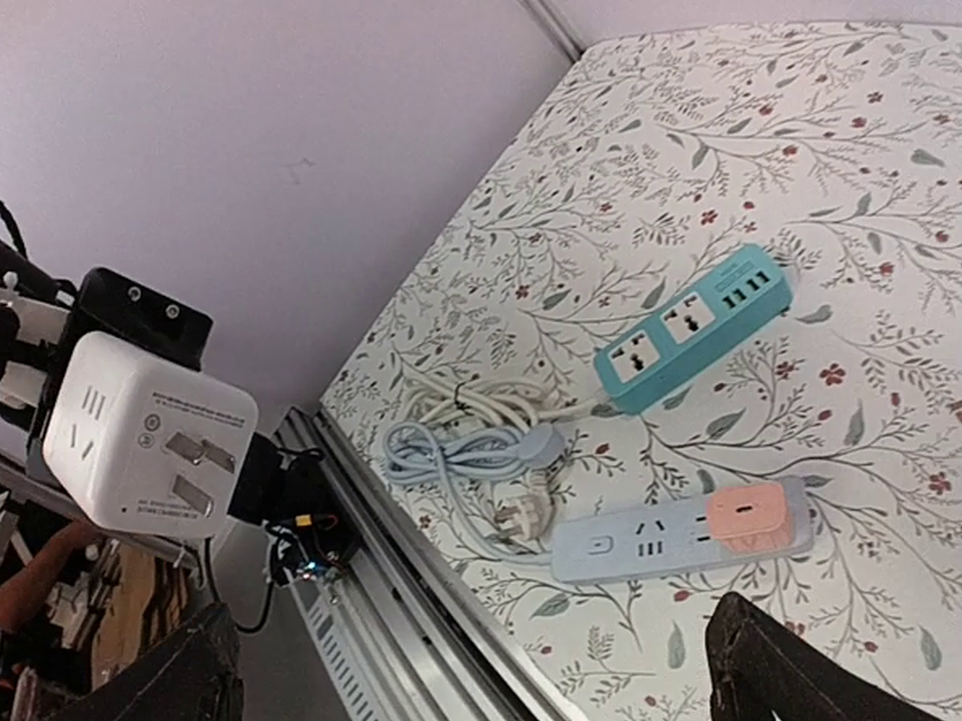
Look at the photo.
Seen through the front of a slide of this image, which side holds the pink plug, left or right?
Right.
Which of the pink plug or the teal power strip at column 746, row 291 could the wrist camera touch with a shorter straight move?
The pink plug.
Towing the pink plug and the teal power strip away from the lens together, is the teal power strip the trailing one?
No.
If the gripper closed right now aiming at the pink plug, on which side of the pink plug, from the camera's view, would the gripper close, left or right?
Left.
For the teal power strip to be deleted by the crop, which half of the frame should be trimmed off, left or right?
Right.
